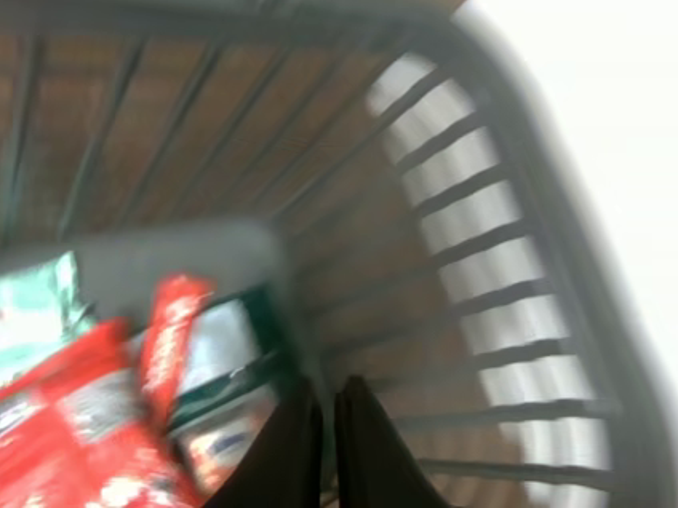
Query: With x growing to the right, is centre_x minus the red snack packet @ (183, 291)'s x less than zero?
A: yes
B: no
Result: B
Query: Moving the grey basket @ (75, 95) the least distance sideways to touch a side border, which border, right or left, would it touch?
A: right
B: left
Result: B
